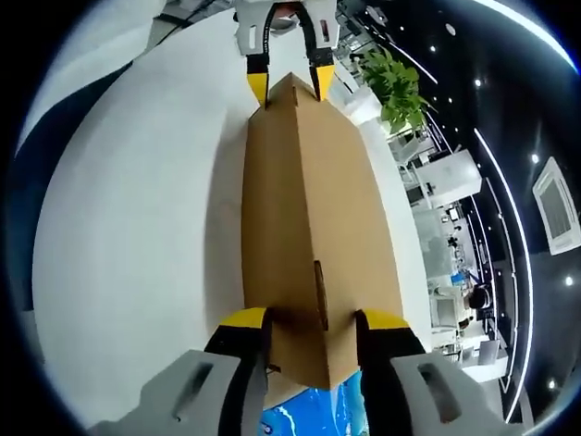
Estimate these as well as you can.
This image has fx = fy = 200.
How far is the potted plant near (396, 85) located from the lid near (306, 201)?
Close to 28.2 inches.

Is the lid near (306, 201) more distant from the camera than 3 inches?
Yes

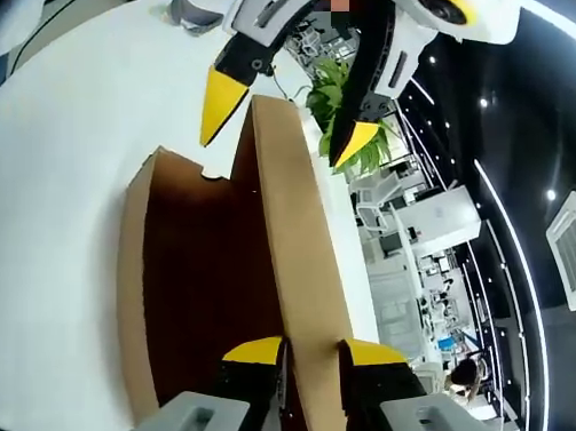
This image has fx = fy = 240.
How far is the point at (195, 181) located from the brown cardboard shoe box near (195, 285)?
Close to 5.2 inches.

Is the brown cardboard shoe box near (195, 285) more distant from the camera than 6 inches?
Yes

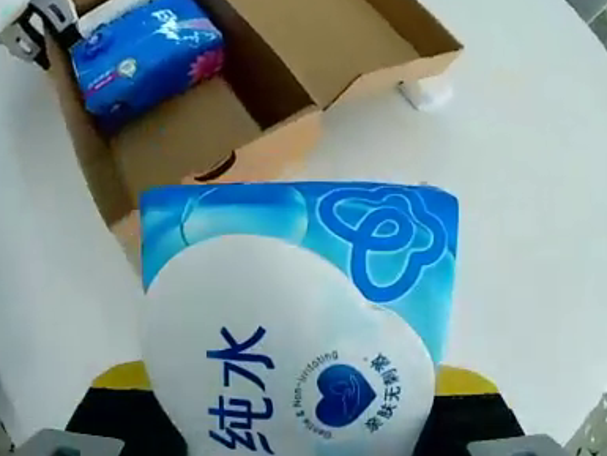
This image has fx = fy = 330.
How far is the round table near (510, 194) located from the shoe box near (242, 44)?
Close to 11.9 inches.

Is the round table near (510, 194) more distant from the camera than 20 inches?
No

